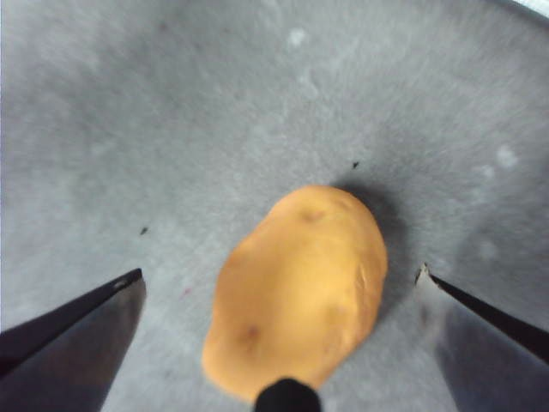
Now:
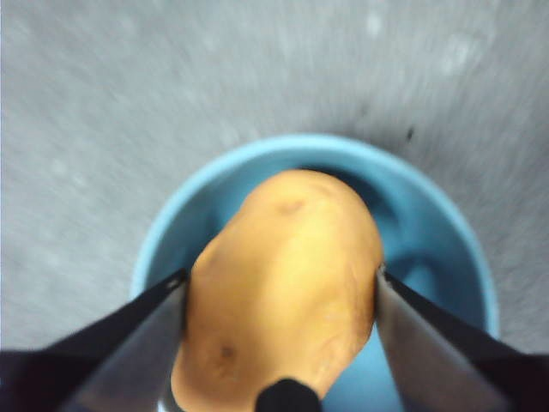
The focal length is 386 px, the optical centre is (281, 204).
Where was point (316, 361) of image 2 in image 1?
moved
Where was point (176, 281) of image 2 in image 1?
on the gripper
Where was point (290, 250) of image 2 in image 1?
moved
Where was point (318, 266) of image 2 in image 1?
moved
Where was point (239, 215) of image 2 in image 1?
moved
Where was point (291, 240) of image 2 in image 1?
moved
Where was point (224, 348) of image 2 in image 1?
moved
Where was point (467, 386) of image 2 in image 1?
on the gripper
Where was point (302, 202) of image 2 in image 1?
moved
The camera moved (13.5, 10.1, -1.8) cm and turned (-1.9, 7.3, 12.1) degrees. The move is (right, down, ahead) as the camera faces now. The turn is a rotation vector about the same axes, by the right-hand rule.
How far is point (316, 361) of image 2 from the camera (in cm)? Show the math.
Match in image 1: it moved, so can't triangulate
Estimated depth ≈ 9.9 cm
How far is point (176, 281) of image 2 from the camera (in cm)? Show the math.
Match in image 1: it moves with the camera, so can't triangulate
Estimated depth ≈ 11.8 cm
